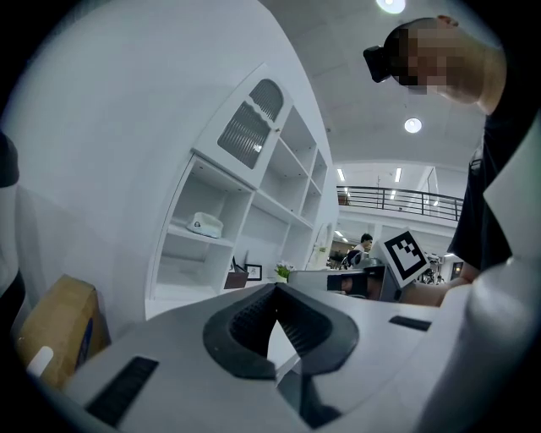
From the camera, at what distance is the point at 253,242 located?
2.966 feet

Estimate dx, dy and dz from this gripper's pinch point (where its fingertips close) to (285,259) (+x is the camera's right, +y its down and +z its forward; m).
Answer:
(0.113, 0.329, 1.022)

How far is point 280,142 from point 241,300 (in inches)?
28.79

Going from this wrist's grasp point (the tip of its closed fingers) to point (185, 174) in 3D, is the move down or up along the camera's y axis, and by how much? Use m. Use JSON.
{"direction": "up", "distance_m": 0.186}

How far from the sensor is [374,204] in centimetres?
393.7

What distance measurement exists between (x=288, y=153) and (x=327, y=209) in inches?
56.71

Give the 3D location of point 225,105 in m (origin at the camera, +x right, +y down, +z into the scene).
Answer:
(-0.172, -0.414, 0.364)

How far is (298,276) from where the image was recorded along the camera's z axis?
0.164 meters

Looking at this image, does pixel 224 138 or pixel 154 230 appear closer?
pixel 154 230

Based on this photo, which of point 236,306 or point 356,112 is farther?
point 356,112

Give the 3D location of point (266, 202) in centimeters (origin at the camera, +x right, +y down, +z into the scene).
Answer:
(-3.0, -8.3, 70.0)

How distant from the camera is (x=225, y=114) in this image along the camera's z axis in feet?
1.228

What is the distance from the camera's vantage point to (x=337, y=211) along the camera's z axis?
8.088 ft

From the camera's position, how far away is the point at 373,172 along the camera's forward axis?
14.307 feet

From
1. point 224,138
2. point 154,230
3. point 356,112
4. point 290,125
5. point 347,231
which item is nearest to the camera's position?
point 154,230

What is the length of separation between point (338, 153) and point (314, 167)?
4866mm

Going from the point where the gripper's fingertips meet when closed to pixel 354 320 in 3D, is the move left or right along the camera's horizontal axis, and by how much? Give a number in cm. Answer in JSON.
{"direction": "right", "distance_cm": 3.4}

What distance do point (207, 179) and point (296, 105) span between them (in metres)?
0.743

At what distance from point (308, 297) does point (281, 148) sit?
2.475ft

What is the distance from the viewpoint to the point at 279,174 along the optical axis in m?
0.978

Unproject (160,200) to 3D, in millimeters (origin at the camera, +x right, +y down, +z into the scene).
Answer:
(-322, -48, 297)

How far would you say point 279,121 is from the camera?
568mm

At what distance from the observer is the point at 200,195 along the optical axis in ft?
1.921

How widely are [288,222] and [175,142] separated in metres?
0.981

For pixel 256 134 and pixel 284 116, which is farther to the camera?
pixel 284 116

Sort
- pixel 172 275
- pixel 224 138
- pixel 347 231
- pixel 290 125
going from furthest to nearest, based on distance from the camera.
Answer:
pixel 347 231 > pixel 290 125 > pixel 172 275 > pixel 224 138

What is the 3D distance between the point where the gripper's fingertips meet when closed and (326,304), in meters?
0.050
